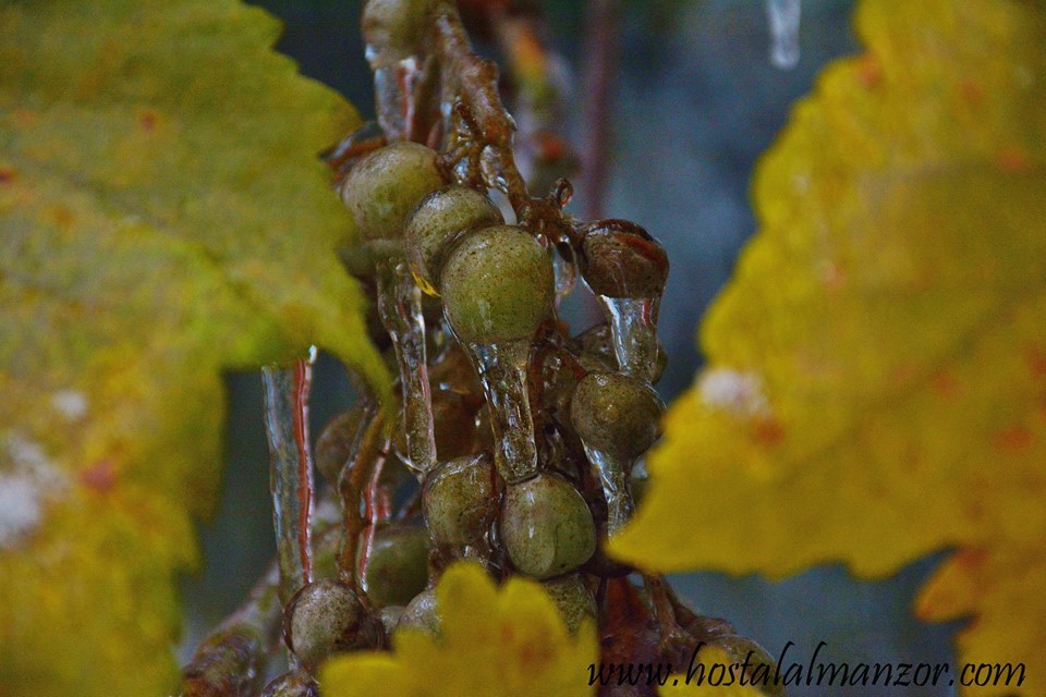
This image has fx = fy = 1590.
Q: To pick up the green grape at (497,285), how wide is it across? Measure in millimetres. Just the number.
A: 14
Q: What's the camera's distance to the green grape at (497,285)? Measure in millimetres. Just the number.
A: 177
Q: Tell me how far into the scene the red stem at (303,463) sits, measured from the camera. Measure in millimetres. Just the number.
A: 210
